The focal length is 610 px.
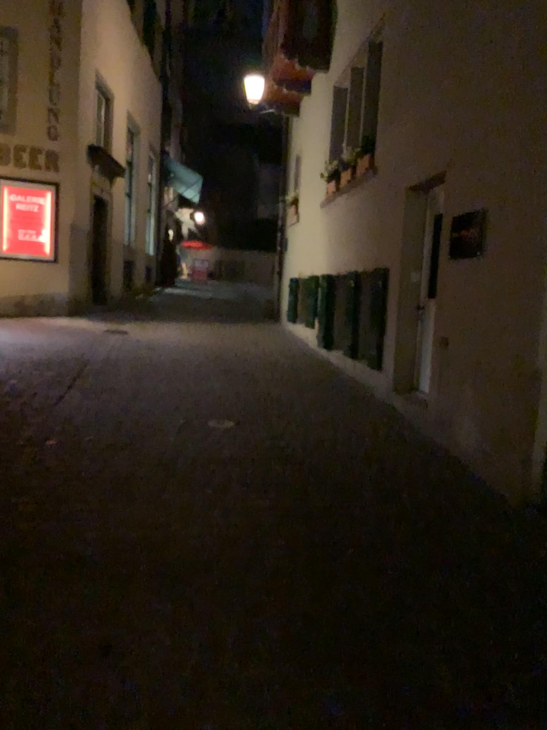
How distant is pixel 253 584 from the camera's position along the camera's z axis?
7.81 ft

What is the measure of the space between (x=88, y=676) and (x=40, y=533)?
1.02 m

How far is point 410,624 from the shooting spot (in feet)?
7.09

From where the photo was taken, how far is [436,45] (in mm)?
4738

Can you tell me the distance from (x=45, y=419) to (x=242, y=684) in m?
2.98

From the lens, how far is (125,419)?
176 inches

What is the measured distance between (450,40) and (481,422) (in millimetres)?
2794

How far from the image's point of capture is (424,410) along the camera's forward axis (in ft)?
15.8

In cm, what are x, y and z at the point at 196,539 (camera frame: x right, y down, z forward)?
(-34, 81, 273)

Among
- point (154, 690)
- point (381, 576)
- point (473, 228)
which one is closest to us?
point (154, 690)

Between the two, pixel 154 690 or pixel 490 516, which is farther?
pixel 490 516

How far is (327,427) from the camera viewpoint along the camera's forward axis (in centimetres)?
461

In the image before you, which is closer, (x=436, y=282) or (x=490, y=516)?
(x=490, y=516)

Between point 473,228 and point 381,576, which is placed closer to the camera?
point 381,576

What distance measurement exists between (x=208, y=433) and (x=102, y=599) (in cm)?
207

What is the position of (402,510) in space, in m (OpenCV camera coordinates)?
(0.67, 0.79, 3.16)

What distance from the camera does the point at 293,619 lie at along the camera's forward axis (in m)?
2.17

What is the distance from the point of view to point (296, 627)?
6.95 feet

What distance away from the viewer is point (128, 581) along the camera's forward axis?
2.36 m

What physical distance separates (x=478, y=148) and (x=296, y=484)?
247 cm

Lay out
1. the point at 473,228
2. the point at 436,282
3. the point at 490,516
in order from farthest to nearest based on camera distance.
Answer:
the point at 436,282
the point at 473,228
the point at 490,516

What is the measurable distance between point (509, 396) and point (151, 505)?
212 cm

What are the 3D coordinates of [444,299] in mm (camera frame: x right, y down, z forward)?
(1291, -432, 4578)
